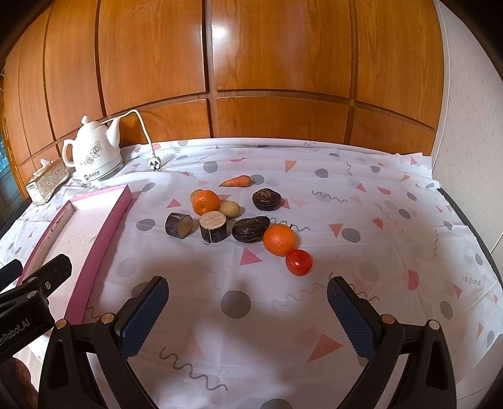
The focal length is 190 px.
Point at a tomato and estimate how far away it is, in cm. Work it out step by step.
Position in the image: (299, 262)
Endpoints: (289, 271), (308, 252)
Apparent size = √((308 − 289)² + (271 − 252)²) = 27 px
Actual size ≈ 2.8 cm
Distance from the camera = focal length × actual size ÷ apparent size = 190 × 2.8 ÷ 27 = 19.7 cm
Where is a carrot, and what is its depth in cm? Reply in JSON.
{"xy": [236, 182], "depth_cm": 34.5}
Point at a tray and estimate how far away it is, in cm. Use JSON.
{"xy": [104, 233], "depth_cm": 22.4}
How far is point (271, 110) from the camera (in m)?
0.447
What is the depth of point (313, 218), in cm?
28.1
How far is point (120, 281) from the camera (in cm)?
18.9
